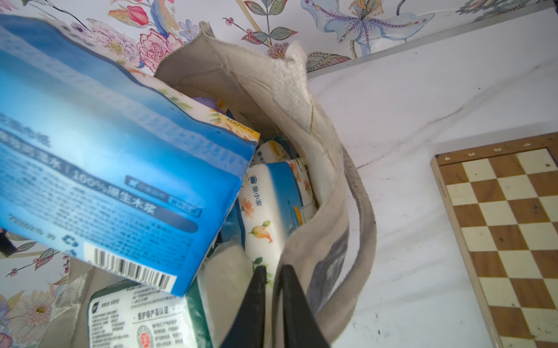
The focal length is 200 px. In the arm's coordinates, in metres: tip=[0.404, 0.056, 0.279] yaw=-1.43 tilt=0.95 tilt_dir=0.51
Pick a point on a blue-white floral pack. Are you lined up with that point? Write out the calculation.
Blue-white floral pack: pixel (125, 162)
Spot straight below the gripper: (347, 262)
Gap right in the image ≈ -0.046 m
Gap up in the image ≈ 0.045 m
Image right, in the arm's axes = (cos(yaw), sin(yaw)) = (cos(-1.43), sin(-1.43)) = (0.140, -0.990)
Image up, in the arm's axes = (-sin(yaw), cos(yaw)) = (0.990, 0.140)
Move = gap right × image right + gap up × image up = -0.046 × (0.140, -0.990) + 0.045 × (0.990, 0.140) = (0.038, 0.052) m
New position = tip + move = (0.404, 0.056) + (0.038, 0.052) = (0.442, 0.108) m
Distance to move = √(0.038² + 0.052²) = 0.064 m
Lined up (within 0.02 m)? 0.064 ≥ 0.02, so no
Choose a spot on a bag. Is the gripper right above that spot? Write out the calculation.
Bag: pixel (280, 98)
Spot straight below the gripper: (347, 262)
Gap right in the image ≈ 0.005 m (as if seen from straight overhead; perspective puts the point's pixel left of the landing spot)
Gap up in the image ≈ 0.100 m
Image right, in the arm's axes = (cos(yaw), sin(yaw)) = (cos(-1.43), sin(-1.43)) = (0.140, -0.990)
Image up, in the arm's axes = (-sin(yaw), cos(yaw)) = (0.990, 0.140)
Move = gap right × image right + gap up × image up = 0.005 × (0.140, -0.990) + 0.100 × (0.990, 0.140) = (0.100, 0.009) m
New position = tip + move = (0.404, 0.056) + (0.100, 0.009) = (0.504, 0.065) m
Distance to move = √(0.100² + 0.009²) = 0.100 m
Lined up (within 0.02 m)? 0.100 ≥ 0.02, so no
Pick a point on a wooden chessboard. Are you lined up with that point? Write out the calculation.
Wooden chessboard: pixel (498, 180)
Spot straight below the gripper: (347, 262)
Gap right in the image ≈ 0.195 m
Gap up in the image ≈ 0.091 m
Image right, in the arm's axes = (cos(yaw), sin(yaw)) = (cos(-1.43), sin(-1.43)) = (0.140, -0.990)
Image up, in the arm's axes = (-sin(yaw), cos(yaw)) = (0.990, 0.140)
Move = gap right × image right + gap up × image up = 0.195 × (0.140, -0.990) + 0.091 × (0.990, 0.140) = (0.117, -0.180) m
New position = tip + move = (0.404, 0.056) + (0.117, -0.180) = (0.521, -0.124) m
Distance to move = √(0.117² + (-0.180)²) = 0.215 m
Lined up (within 0.02 m)? 0.215 ≥ 0.02, so no
